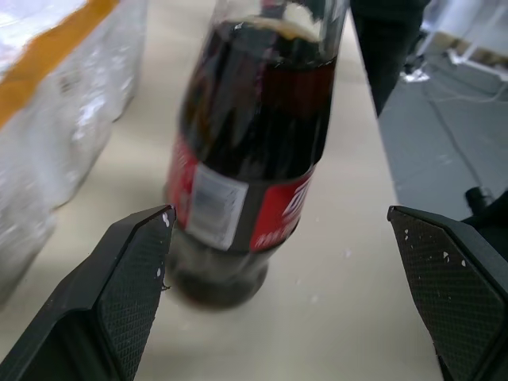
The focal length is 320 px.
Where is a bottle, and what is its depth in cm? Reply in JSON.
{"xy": [255, 113], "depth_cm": 9.5}
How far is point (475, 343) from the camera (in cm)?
6.4
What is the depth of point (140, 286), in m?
0.073
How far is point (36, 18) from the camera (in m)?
0.129
